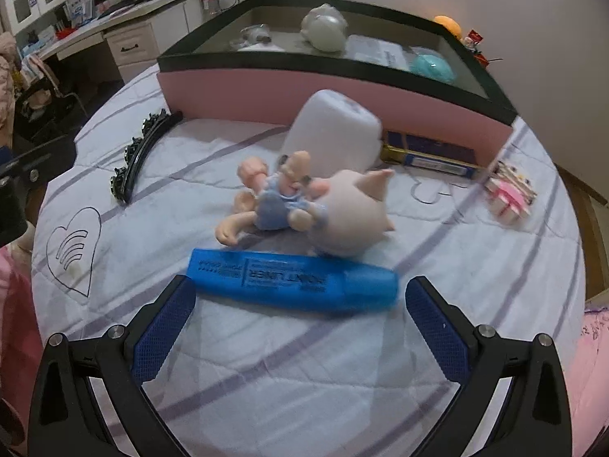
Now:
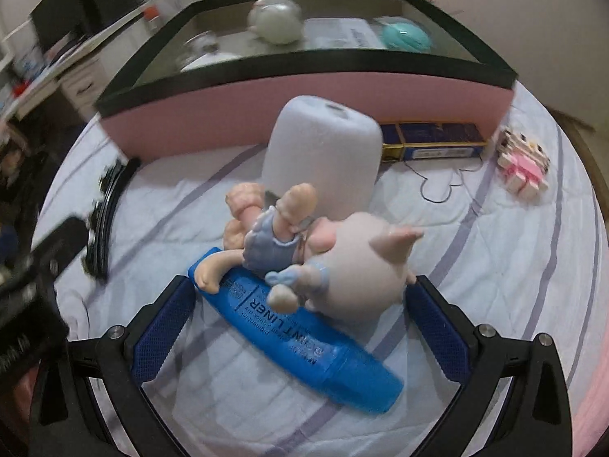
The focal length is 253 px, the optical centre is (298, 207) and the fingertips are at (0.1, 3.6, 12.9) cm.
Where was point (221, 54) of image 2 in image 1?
[271, 46]
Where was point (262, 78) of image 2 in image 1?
[303, 71]
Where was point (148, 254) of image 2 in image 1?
[174, 188]
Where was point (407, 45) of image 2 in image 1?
[430, 74]
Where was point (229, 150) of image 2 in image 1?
[261, 124]
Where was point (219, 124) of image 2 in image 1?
[258, 100]
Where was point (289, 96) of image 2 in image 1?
[318, 89]
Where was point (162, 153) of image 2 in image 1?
[203, 114]
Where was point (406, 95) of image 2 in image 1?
[415, 111]
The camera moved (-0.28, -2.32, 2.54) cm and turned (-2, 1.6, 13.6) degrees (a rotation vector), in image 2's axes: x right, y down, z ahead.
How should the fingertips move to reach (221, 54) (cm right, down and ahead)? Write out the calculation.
In image 1: (271, 46)
Lens distortion: too large to triangulate
Depth ≈ 17.3 cm
Right of the camera ≈ -6.4 cm
Down from the camera ≈ -12.5 cm
Offset = (right, down, depth) − fingertips = (-6.4, -12.5, 17.3) − (0.1, 3.6, 12.9) = (-6.5, -16.1, 4.4) cm
Is that point where the fingertips would close? no
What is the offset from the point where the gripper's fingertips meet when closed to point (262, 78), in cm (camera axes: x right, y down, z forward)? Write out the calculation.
In image 1: (303, 71)
Lens distortion: too large to triangulate
Depth ≈ 11.2 cm
Right of the camera ≈ -1.8 cm
Down from the camera ≈ -6.4 cm
Offset = (right, down, depth) − fingertips = (-1.8, -6.4, 11.2) − (0.1, 3.6, 12.9) = (-1.9, -10.0, -1.7) cm
Is that point where the fingertips would close? no
